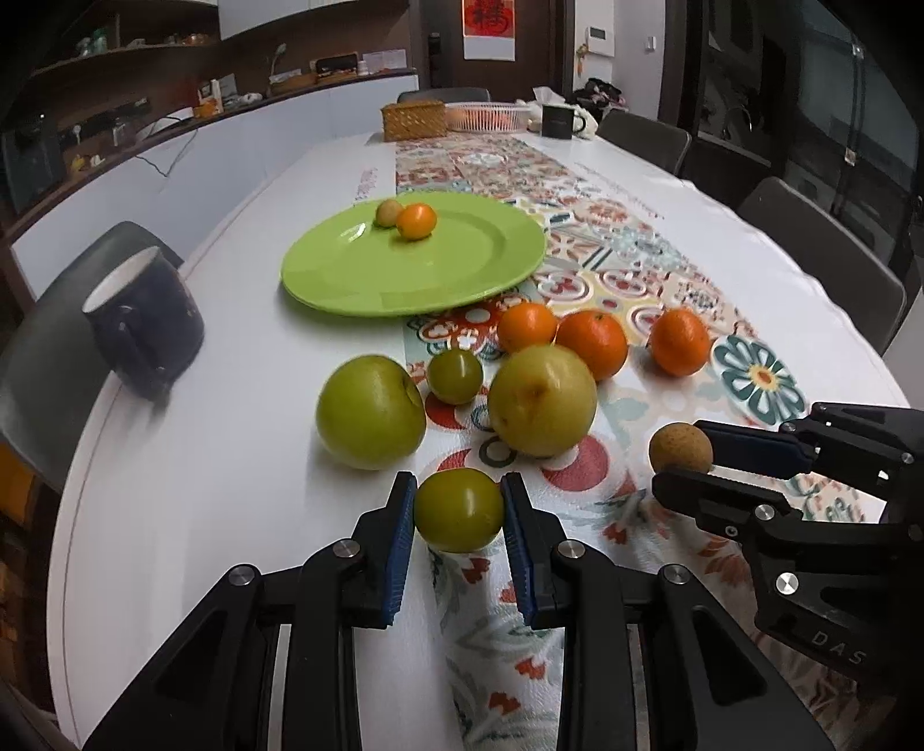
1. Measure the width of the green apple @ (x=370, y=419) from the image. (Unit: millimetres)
I'd say 47 millimetres.
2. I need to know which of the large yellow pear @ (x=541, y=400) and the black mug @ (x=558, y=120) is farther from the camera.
The black mug is deeper.
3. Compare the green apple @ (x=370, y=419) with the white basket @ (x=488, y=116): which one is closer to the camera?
The green apple, by the look of it.
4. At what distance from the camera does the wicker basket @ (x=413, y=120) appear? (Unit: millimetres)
I'd estimate 677 millimetres.
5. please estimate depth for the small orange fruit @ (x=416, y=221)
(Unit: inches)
11.0 inches, roughly.
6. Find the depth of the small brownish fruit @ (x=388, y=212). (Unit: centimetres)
Roughly 30.0 centimetres from the viewpoint.
